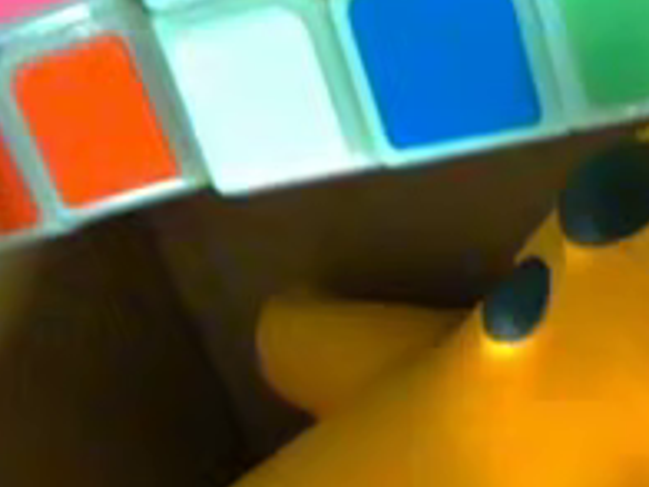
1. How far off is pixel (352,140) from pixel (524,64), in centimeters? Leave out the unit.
1.9
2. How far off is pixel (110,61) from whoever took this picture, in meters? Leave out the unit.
0.111
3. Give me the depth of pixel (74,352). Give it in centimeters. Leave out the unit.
17.5
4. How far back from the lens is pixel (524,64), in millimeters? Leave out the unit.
92
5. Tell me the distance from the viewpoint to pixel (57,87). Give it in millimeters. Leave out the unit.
115
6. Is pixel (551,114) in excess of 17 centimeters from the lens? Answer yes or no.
No.
